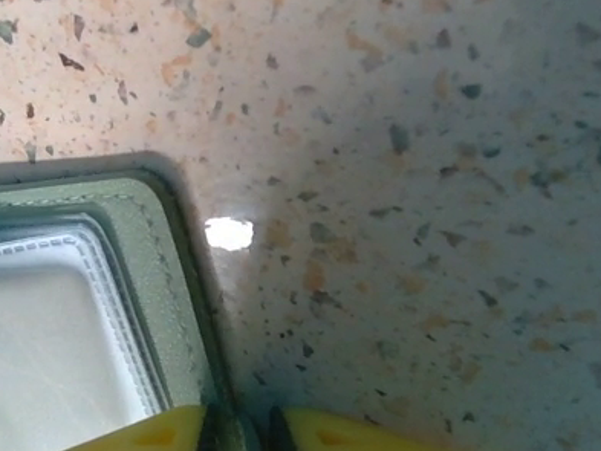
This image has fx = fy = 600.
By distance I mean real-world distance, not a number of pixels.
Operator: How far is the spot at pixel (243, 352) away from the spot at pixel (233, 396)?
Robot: approx. 0.010 meters
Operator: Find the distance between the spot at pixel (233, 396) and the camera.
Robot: approx. 0.094 meters
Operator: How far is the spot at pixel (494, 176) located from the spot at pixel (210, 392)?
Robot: approx. 0.053 meters
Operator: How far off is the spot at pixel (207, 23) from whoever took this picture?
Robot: approx. 0.069 meters
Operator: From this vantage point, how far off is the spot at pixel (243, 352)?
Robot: approx. 0.089 meters
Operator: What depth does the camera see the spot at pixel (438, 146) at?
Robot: approx. 0.065 meters
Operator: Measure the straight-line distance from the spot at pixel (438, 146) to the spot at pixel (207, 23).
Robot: approx. 0.030 meters
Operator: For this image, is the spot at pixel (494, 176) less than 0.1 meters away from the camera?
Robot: yes
